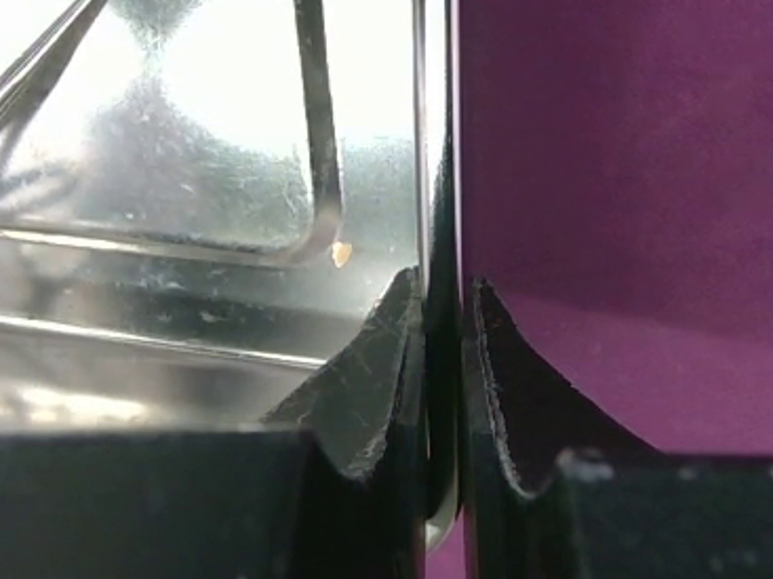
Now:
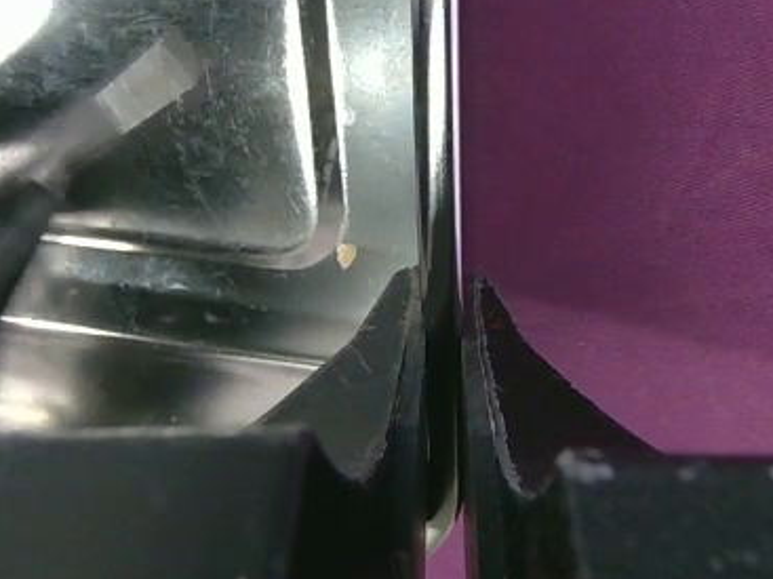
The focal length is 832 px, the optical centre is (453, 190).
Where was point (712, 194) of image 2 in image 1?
[657, 144]
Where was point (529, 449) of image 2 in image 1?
on the gripper
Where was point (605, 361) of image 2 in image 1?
[559, 320]
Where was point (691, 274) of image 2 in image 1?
[640, 227]
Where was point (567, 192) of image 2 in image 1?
[514, 148]
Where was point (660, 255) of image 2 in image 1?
[608, 209]
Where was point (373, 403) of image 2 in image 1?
on the gripper
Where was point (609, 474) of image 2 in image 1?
on the gripper
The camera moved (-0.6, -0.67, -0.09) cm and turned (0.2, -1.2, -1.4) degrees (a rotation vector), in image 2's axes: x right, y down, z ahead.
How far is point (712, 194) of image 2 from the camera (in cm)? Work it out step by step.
Match in image 1: (657, 144)
Lens distortion: small
Corrected for the turn = (657, 144) rotated by (-0.2, 1.2, 1.4) degrees = (677, 152)
Parallax in y = 152 − 194 = -42 px
Pixels from centre = 152 − 190 = -38 px
Depth = (focal length × move down − pixels from centre × move ahead) ÷ parallax = (832 × (-0.67) − (-38) × (-0.09)) ÷ (-42) = (-557.44 − 3.42) ÷ (-42) = -560.86 ÷ (-42) = 13.4 cm
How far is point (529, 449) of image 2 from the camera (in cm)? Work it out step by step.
Match in image 1: it moves with the camera, so can't triangulate
Depth ≈ 7.2 cm
